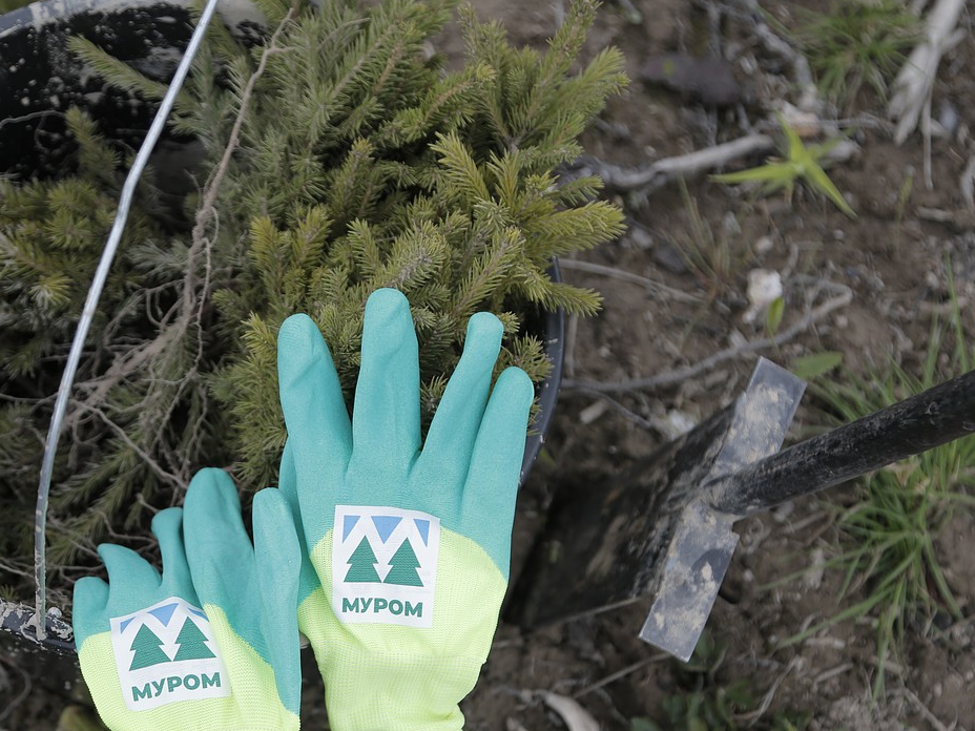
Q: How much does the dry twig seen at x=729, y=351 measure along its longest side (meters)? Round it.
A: 0.21 meters
